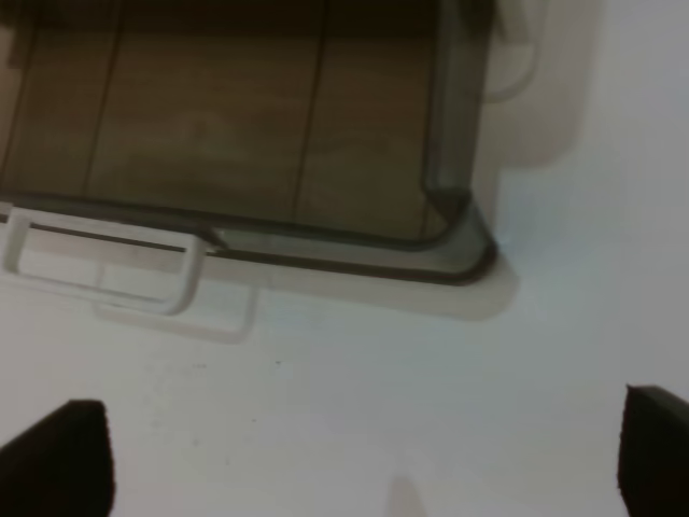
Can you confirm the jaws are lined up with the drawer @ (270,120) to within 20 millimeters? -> No
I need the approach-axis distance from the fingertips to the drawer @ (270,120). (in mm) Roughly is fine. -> 250
